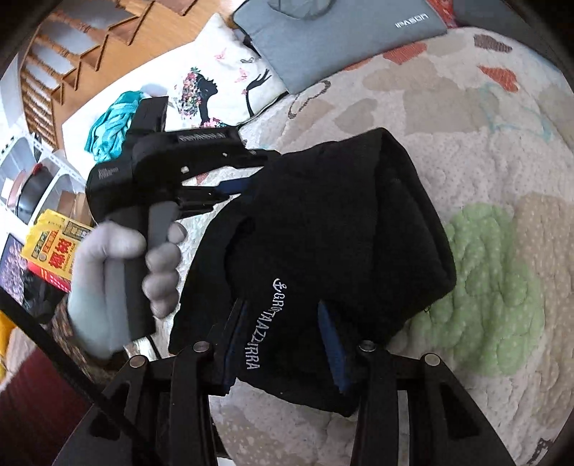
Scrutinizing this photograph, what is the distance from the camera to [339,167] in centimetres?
12.6

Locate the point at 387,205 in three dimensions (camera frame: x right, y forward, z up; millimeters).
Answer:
(57, 111, 23)

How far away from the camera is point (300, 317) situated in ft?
0.400

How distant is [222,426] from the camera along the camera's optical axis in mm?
158

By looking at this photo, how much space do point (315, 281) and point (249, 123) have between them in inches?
20.60

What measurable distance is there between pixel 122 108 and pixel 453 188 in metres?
0.947

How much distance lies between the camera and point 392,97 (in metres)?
0.189

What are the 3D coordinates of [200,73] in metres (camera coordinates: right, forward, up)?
(-0.221, 0.421, 0.460)

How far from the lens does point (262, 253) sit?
0.142 metres

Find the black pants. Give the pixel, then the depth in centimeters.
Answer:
(323, 229), 12.5 centimeters

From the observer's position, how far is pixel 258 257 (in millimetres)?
143

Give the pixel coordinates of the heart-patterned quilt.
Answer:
(466, 143)

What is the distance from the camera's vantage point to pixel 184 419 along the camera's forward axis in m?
0.041

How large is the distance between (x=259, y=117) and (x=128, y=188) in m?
0.452

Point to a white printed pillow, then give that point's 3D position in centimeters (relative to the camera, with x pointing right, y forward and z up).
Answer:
[222, 82], at (-14.9, 41.9, 40.4)

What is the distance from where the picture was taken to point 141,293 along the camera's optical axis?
12.8cm

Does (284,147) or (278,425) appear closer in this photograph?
(278,425)

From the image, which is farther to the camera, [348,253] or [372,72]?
[372,72]

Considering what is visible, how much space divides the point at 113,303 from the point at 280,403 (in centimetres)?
13.6
